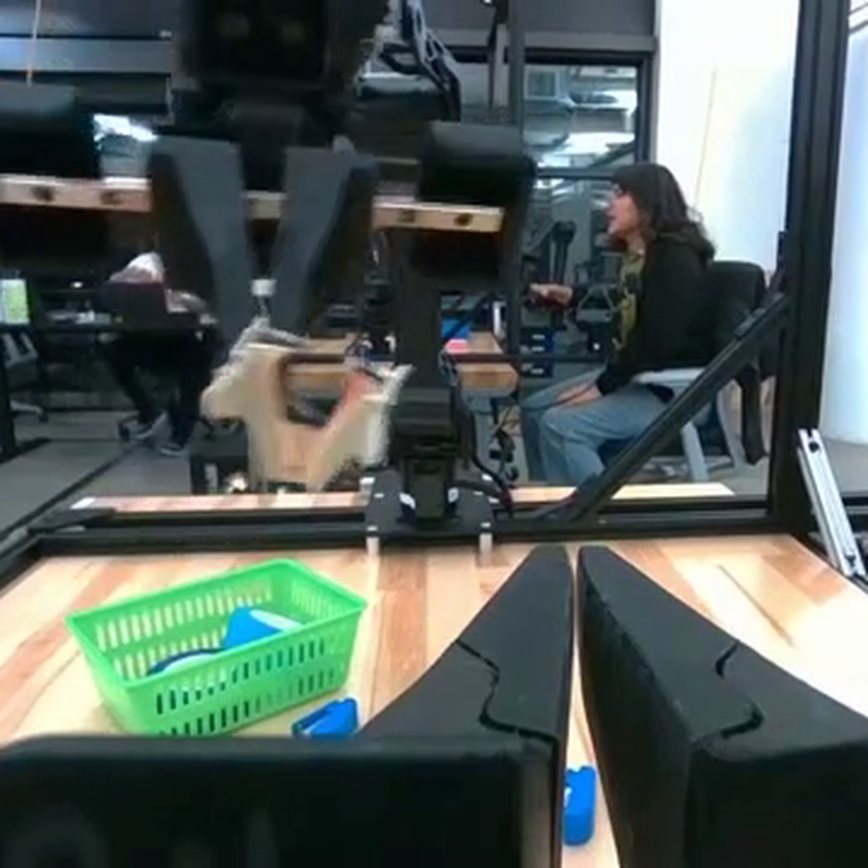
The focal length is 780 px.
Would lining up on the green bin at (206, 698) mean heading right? no
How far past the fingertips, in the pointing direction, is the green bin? 10.4in
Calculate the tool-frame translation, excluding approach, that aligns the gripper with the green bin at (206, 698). left: 7.0in; down: 9.0in
